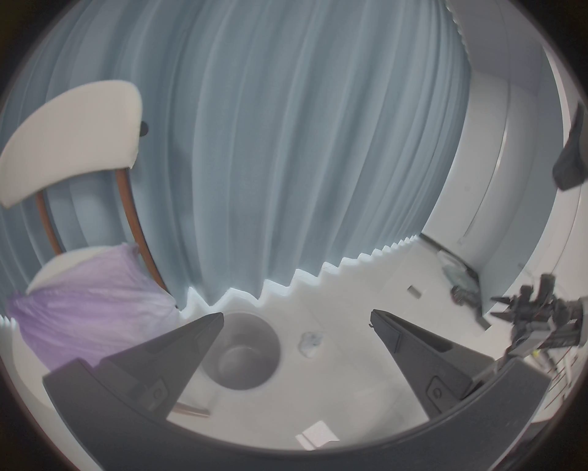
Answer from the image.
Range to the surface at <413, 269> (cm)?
Around 123.5 centimetres.
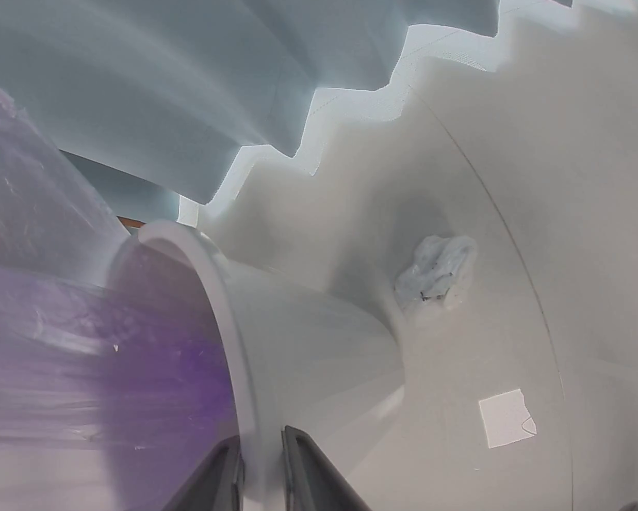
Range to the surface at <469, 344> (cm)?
Around 29.6 centimetres.
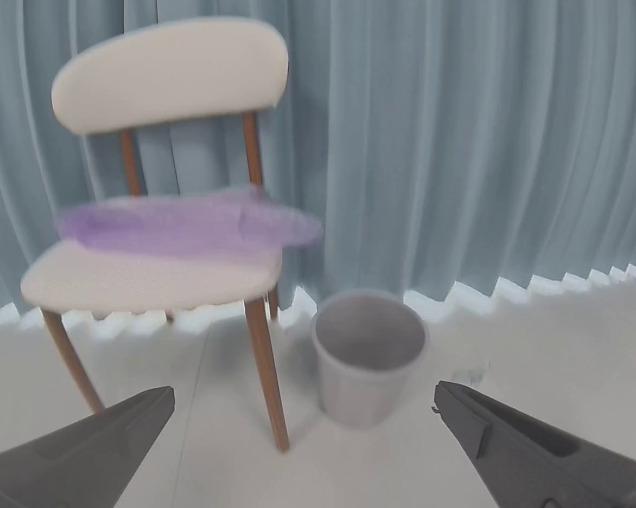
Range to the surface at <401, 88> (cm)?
Around 58.2 centimetres.
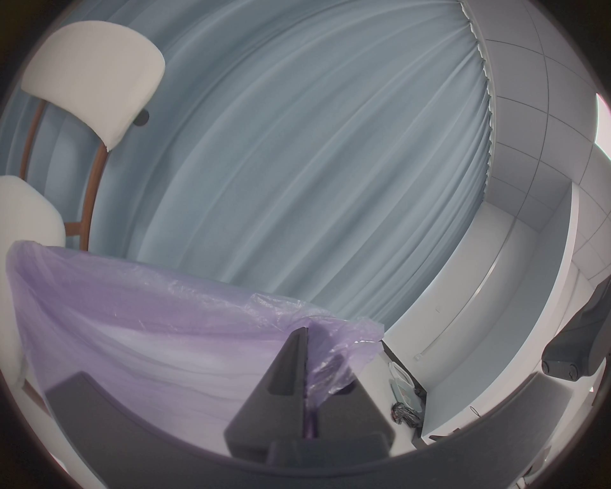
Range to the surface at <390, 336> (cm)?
Around 196.7 centimetres.
